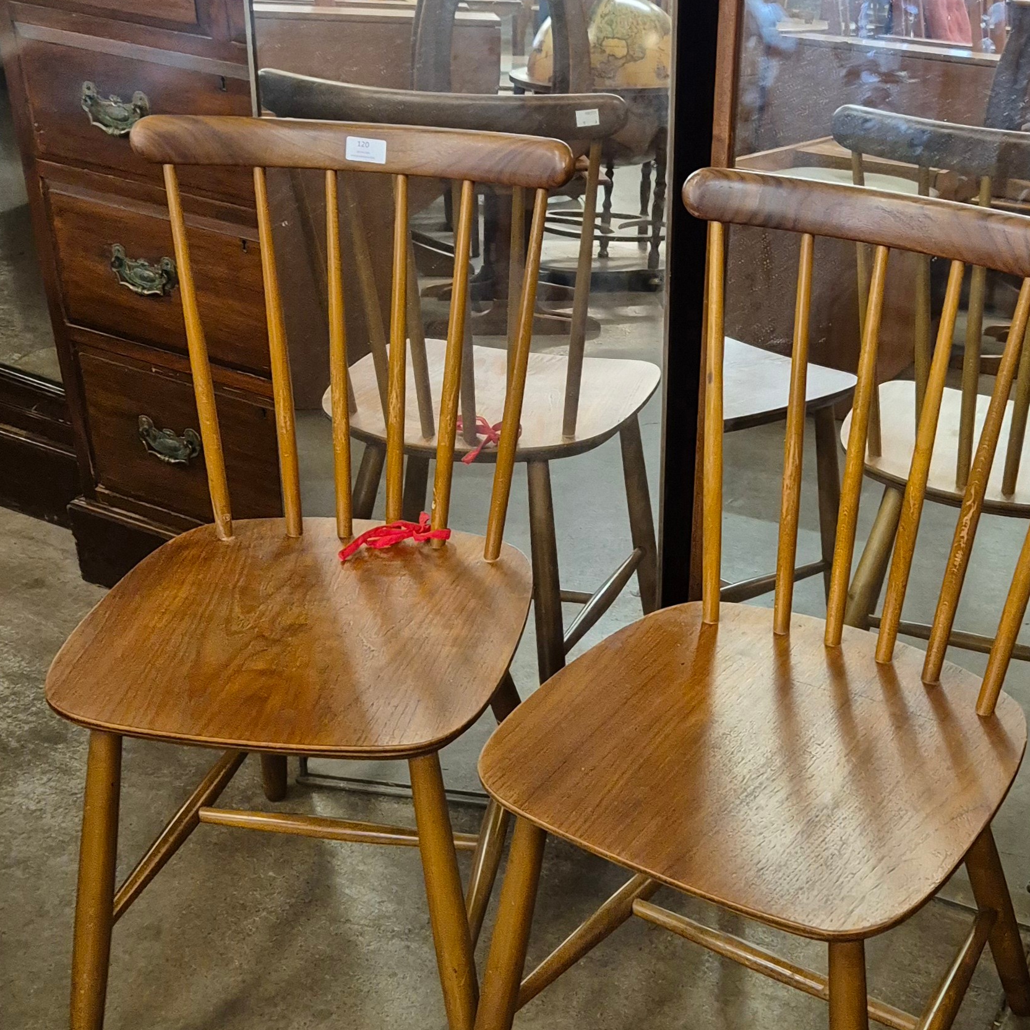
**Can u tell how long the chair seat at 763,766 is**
~0.39 m

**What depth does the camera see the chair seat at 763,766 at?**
~1.47 m

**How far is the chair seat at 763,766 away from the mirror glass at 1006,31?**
~0.65 m

